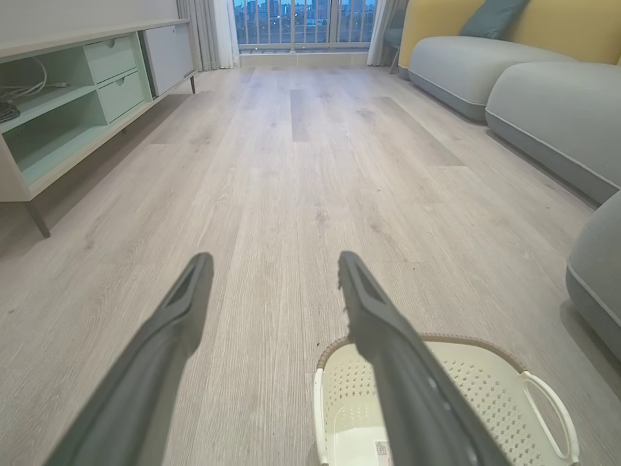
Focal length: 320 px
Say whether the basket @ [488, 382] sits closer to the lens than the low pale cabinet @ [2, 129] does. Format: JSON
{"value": true}
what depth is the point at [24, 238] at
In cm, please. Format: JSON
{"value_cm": 91.3}
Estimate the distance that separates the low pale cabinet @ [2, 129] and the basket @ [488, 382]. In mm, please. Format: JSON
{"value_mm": 1189}
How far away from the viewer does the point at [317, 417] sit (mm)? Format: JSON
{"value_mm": 401}
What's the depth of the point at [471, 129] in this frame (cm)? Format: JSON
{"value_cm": 176.1}
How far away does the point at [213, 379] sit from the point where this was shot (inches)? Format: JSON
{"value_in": 23.4}
